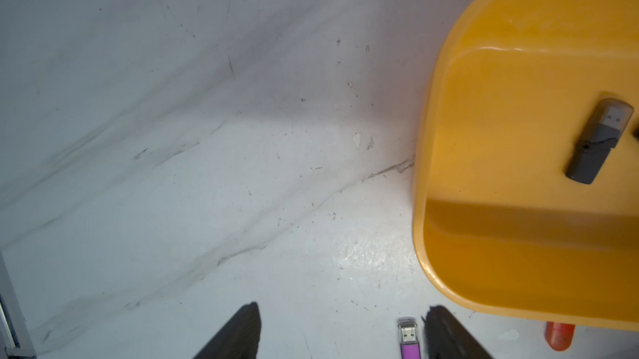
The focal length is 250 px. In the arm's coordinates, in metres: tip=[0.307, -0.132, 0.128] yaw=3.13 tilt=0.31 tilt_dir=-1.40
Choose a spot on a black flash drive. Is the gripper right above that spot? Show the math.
Black flash drive: pixel (609, 121)
Going straight down, the gripper lands at: (354, 221)
Offset right in the picture ≈ 0.171 m
Offset up in the picture ≈ 0.073 m
Picture right, in the arm's axes = (cos(yaw), sin(yaw)) = (cos(3.13), sin(3.13)) = (-1.000, 0.012)
Picture up, in the arm's axes = (-sin(yaw), cos(yaw)) = (-0.012, -1.000)
Move = offset right × picture right + offset up × picture up = 0.171 × (-1.000, 0.012) + 0.073 × (-0.012, -1.000) = (-0.172, -0.071) m
New position = tip + move = (0.307, -0.132) + (-0.172, -0.071) = (0.135, -0.203) m
Length of the move = √((-0.172)² + (-0.071)²) = 0.186 m
Lined up (within 0.02 m)? 0.186 ≥ 0.02, so no
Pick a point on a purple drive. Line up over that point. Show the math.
Purple drive: pixel (406, 327)
Going straight down, the gripper lands at: (354, 221)
Offset right in the picture ≈ 0.046 m
Offset up in the picture ≈ -0.090 m
Picture right, in the arm's axes = (cos(yaw), sin(yaw)) = (cos(3.13), sin(3.13)) = (-1.000, 0.012)
Picture up, in the arm's axes = (-sin(yaw), cos(yaw)) = (-0.012, -1.000)
Move = offset right × picture right + offset up × picture up = 0.046 × (-1.000, 0.012) + (-0.090) × (-0.012, -1.000) = (-0.045, 0.091) m
New position = tip + move = (0.307, -0.132) + (-0.045, 0.091) = (0.262, -0.041) m
Length of the move = √((-0.045)² + 0.091²) = 0.102 m
Lined up before moving (within 0.02 m)? 0.102 ≥ 0.02, so no
